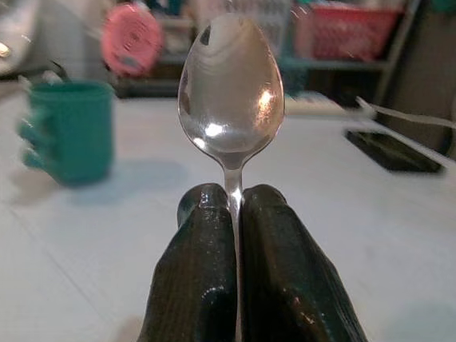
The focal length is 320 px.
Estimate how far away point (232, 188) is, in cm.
10.9
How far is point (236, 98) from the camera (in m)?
0.119
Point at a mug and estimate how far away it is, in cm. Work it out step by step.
Position in the image: (73, 129)
Endpoints: (27, 115), (113, 139)
Span in pixels = √((113 − 27)² + (139 − 115)²) = 89 px
True span ≈ 7.9 cm
Distance from the camera = focal length × true span ÷ span in pixels = 320 × 7.9 ÷ 89 = 28.4 cm
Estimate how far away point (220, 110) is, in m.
0.120
